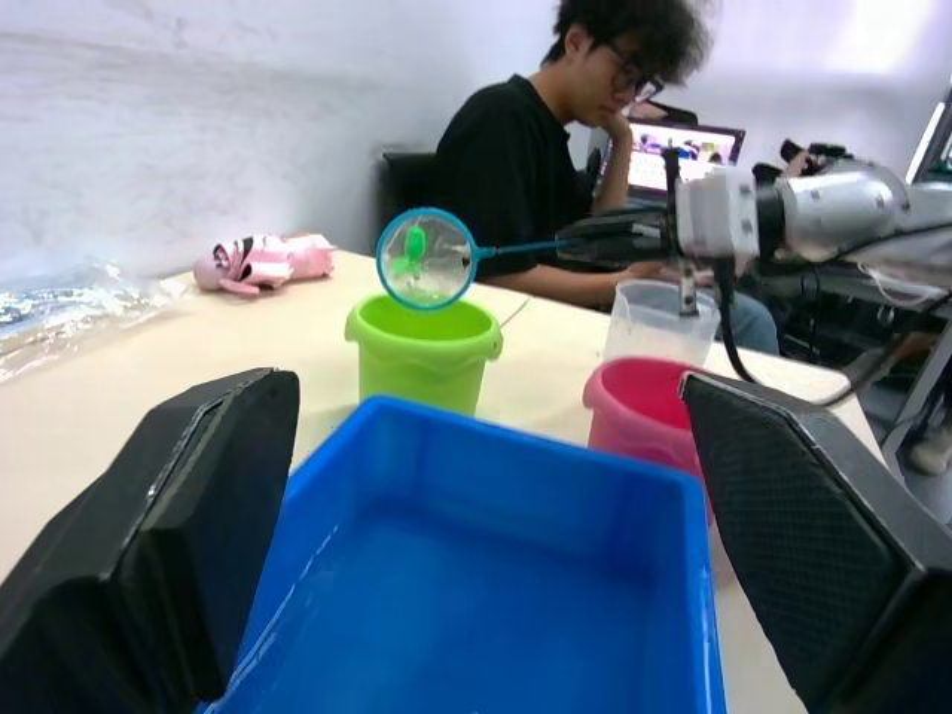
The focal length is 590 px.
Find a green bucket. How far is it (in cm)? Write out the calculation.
Position in the image: (424, 357)
Endpoints: (351, 341), (485, 360)
Span in pixels = sqrt((485 - 351)**2 + (360 - 341)**2) = 135 px
Physical span ~ 9.2 cm
Depth = focal length * physical span / span in pixels = 590 * 9.2 / 135 = 40.2 cm
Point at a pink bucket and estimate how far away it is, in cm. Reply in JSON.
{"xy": [649, 386], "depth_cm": 36.1}
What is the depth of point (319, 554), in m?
0.299
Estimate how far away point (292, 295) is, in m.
0.707
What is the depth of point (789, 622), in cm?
7.0
